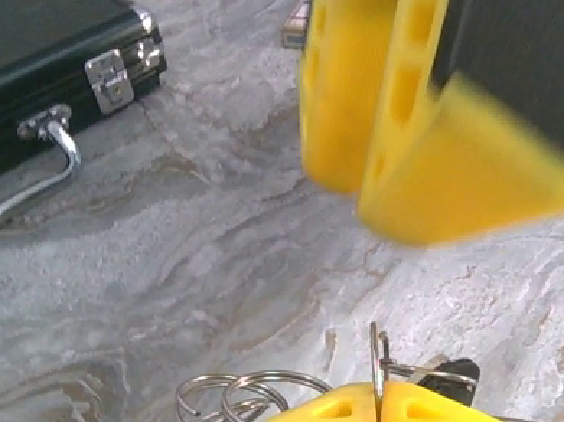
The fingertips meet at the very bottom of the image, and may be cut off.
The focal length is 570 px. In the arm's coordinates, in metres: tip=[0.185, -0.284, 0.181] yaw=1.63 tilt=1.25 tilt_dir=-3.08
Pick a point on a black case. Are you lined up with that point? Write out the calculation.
Black case: pixel (9, 38)
Spot straight below the gripper: below the picture
Gap right in the picture ≈ -0.238 m
Gap up in the picture ≈ 0.293 m
Picture right, in the arm's axes = (cos(yaw), sin(yaw)) = (cos(1.63), sin(1.63)) = (-0.059, 0.998)
Picture up, in the arm's axes = (-sin(yaw), cos(yaw)) = (-0.998, -0.059)
Move = gap right × picture right + gap up × picture up = -0.238 × (-0.059, 0.998) + 0.293 × (-0.998, -0.059) = (-0.278, -0.255) m
New position = tip + move = (0.185, -0.284) + (-0.278, -0.255) = (-0.093, -0.539) m
Length of the move = √((-0.278)² + (-0.255)²) = 0.377 m
Lined up (within 0.02 m)? 0.377 ≥ 0.02, so no
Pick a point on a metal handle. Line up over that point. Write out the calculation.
Metal handle: pixel (51, 124)
Spot straight below the gripper: below the picture
Gap right in the picture ≈ -0.206 m
Gap up in the picture ≈ 0.250 m
Picture right, in the arm's axes = (cos(yaw), sin(yaw)) = (cos(1.63), sin(1.63)) = (-0.059, 0.998)
Picture up, in the arm's axes = (-sin(yaw), cos(yaw)) = (-0.998, -0.059)
Move = gap right × picture right + gap up × picture up = -0.206 × (-0.059, 0.998) + 0.250 × (-0.998, -0.059) = (-0.237, -0.220) m
New position = tip + move = (0.185, -0.284) + (-0.237, -0.220) = (-0.052, -0.504) m
Length of the move = √((-0.237)² + (-0.220)²) = 0.323 m
Lined up already (within 0.02 m)? 0.323 ≥ 0.02, so no
